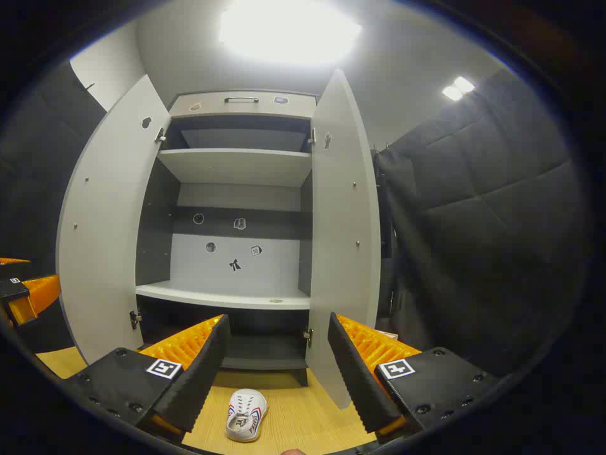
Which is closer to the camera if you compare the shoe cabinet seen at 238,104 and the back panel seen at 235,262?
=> The shoe cabinet.
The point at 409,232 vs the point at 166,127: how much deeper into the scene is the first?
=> 56.8 cm.
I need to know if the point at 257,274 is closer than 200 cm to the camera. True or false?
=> True.
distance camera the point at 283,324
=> 67.3 cm.
